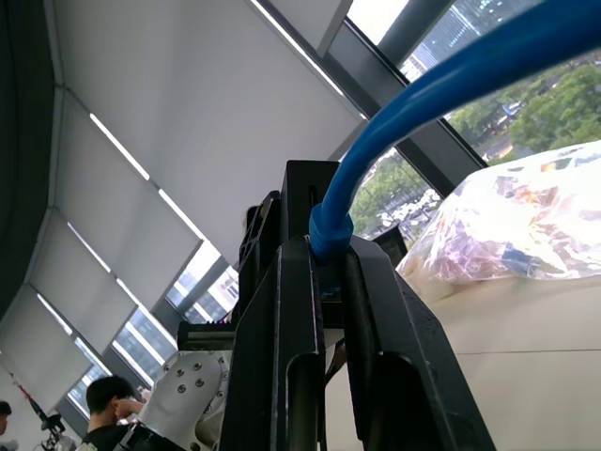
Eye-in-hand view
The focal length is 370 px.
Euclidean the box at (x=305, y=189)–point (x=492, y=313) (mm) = 388
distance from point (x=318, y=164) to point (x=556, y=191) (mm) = 363
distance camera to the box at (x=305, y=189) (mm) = 135
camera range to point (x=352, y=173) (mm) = 65
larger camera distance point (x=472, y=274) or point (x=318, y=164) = point (x=472, y=274)
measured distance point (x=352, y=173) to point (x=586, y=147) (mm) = 460
